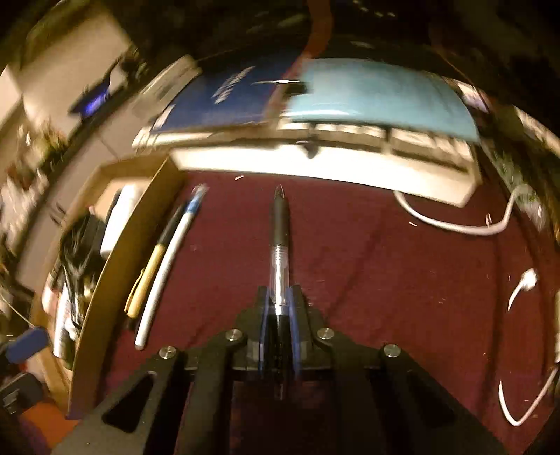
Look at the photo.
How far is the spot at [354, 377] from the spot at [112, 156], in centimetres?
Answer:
about 117.0 centimeters
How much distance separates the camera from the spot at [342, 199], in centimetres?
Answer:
about 15.2 centimeters
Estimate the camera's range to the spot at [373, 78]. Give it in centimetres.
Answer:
about 15.6 centimeters
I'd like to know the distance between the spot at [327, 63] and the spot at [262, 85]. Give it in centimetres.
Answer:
about 8.3 centimeters
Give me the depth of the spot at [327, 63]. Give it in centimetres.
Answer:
about 18.2 centimeters
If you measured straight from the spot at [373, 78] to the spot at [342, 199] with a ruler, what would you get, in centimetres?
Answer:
about 13.6 centimeters
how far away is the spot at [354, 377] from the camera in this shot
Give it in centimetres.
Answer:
about 5.3 centimeters
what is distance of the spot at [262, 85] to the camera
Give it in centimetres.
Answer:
about 17.8 centimeters
